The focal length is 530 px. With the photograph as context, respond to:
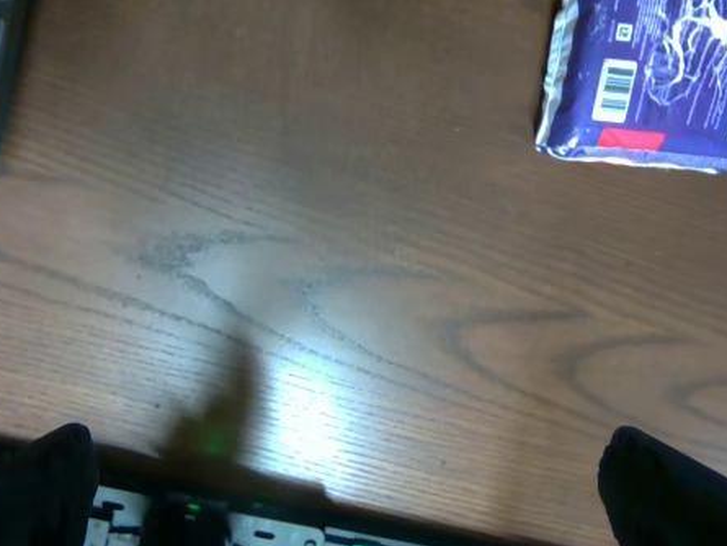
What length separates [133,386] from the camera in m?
0.376

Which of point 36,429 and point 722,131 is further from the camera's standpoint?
point 36,429

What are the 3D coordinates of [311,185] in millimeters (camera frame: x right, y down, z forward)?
(-35, -58, 351)

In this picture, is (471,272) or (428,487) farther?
(428,487)

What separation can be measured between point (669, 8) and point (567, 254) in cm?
16.1

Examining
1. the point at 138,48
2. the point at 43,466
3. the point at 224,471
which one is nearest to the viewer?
the point at 43,466

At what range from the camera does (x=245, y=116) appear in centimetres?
33.5

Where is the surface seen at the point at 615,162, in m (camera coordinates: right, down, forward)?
(0.172, -0.076, 0.368)

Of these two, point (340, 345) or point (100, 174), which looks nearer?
point (100, 174)

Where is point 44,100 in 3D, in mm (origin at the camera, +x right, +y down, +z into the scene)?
(-198, -107, 320)

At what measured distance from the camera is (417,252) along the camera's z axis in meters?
0.371

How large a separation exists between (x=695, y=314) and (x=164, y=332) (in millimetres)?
393

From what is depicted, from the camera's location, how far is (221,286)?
363mm

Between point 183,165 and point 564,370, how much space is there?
31.3 cm

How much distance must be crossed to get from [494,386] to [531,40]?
0.244 meters

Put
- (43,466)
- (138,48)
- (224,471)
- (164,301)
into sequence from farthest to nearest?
(224,471), (164,301), (138,48), (43,466)

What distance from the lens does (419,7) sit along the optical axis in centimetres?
32.8

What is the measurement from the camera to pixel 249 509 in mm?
398

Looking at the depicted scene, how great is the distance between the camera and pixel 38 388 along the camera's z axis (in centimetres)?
37.0

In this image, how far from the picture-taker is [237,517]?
0.390 m

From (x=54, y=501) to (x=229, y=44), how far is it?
30.1cm

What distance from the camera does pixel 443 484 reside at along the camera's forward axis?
1.399 feet

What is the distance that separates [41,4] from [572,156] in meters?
0.334
